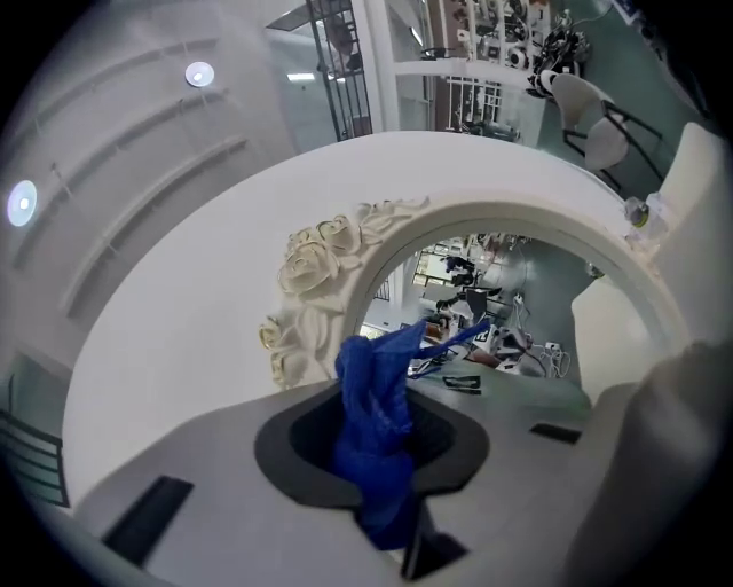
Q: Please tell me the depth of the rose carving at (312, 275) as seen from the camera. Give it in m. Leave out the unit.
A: 0.139
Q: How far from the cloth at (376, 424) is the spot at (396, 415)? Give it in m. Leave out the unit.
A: 0.011
